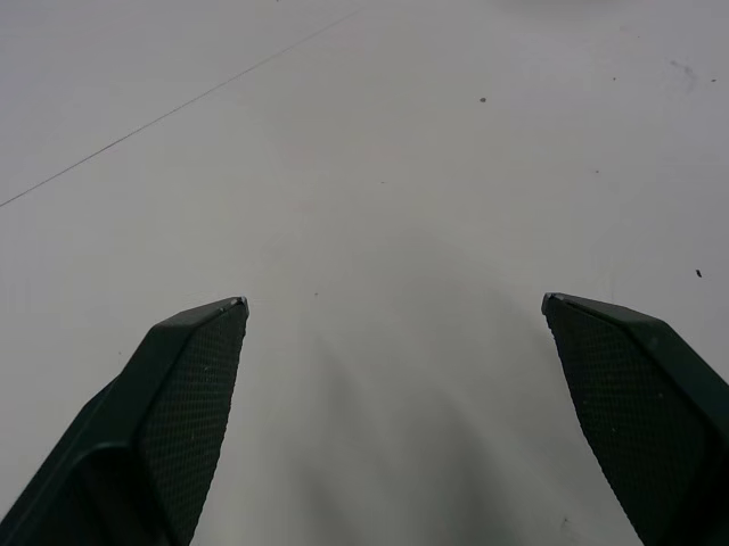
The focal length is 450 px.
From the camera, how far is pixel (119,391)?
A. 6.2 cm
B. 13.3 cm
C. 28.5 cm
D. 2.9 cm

A. 6.2 cm

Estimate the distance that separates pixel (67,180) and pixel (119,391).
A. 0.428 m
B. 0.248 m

B. 0.248 m

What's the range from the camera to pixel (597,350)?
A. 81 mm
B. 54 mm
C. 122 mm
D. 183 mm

A. 81 mm

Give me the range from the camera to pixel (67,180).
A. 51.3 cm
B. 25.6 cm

B. 25.6 cm

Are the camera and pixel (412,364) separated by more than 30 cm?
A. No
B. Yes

A. No

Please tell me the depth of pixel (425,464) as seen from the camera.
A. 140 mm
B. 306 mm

A. 140 mm

